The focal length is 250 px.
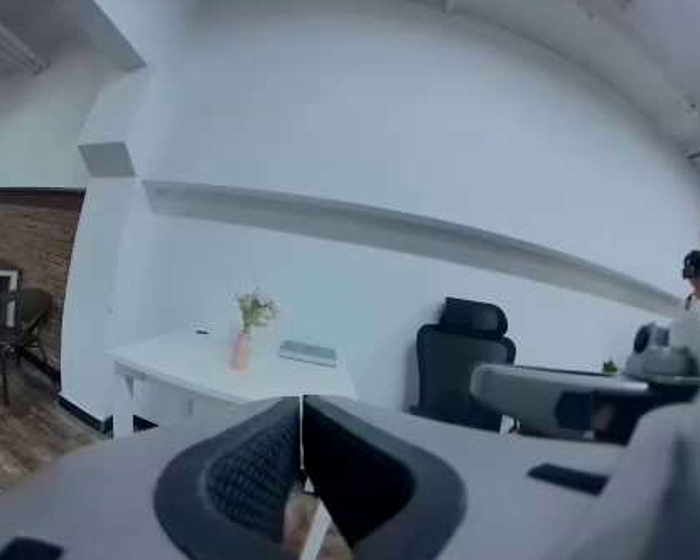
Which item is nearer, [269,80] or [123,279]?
[123,279]

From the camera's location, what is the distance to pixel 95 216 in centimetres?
93.5

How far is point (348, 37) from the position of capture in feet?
3.751

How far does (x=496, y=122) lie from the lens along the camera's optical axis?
1.210 meters

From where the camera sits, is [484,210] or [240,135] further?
[484,210]

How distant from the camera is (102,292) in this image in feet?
3.053

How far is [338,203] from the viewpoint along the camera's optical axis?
1149mm

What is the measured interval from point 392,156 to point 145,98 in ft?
4.333

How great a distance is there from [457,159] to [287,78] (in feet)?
3.202

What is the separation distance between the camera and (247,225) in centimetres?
121.0

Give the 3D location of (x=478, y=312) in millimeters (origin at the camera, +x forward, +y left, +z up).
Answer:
(1220, -626, -161)

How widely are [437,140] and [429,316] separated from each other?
0.869 metres

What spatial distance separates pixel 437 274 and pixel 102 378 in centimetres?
186.6

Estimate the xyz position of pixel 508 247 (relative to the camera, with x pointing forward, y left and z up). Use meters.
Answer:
(1.353, -0.888, 0.172)

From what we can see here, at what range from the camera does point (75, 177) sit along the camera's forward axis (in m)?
0.984

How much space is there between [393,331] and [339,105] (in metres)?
1.160

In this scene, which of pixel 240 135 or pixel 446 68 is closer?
pixel 240 135

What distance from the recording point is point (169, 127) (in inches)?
40.24

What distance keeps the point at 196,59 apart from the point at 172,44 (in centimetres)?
19.3

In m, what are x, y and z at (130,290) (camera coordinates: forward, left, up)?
(1.065, 1.179, -0.076)

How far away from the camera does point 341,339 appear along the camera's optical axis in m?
1.244
